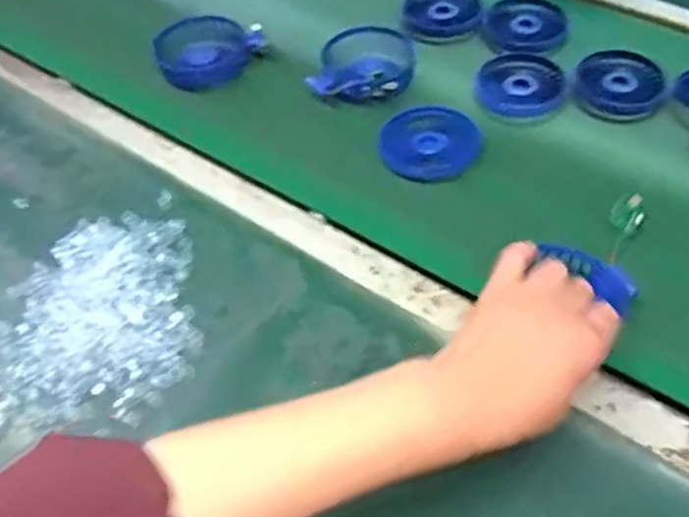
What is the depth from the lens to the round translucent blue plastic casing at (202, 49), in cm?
74.7
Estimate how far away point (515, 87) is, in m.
0.72
